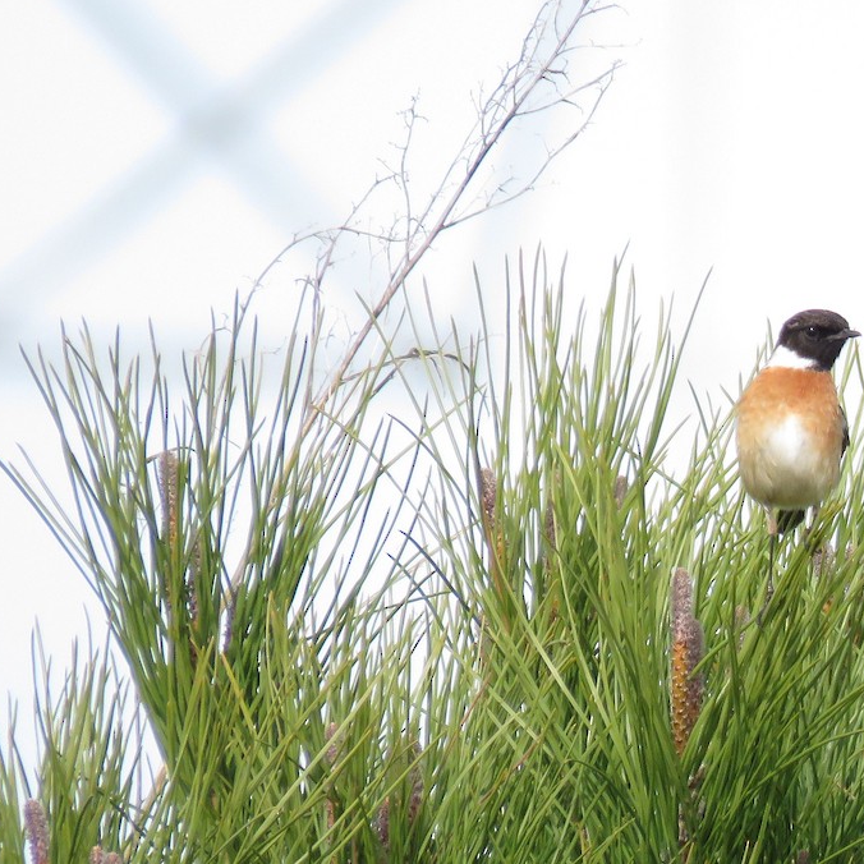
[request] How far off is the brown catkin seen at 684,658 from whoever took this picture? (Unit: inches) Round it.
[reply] around 45 in
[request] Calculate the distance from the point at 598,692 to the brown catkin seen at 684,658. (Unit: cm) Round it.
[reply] around 7 cm
